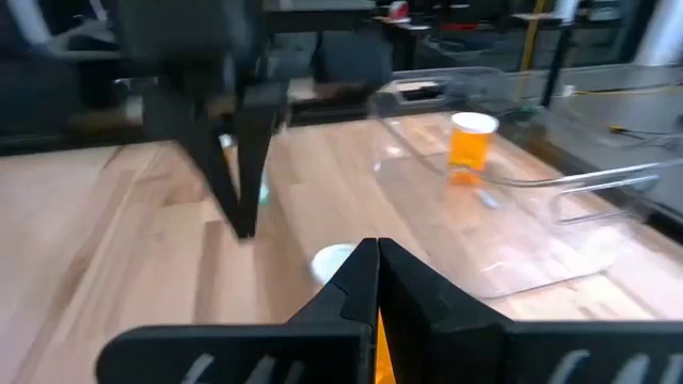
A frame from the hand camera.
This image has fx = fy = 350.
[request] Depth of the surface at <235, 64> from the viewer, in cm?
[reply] About 17.1 centimetres
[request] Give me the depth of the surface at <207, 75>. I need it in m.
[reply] About 0.169 metres
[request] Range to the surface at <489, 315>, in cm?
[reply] About 6.1 centimetres
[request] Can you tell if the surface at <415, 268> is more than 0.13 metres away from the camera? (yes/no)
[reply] No
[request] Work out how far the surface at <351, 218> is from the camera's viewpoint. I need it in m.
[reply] About 0.330 metres
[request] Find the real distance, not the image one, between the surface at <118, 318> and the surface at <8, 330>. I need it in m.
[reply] About 0.068 metres
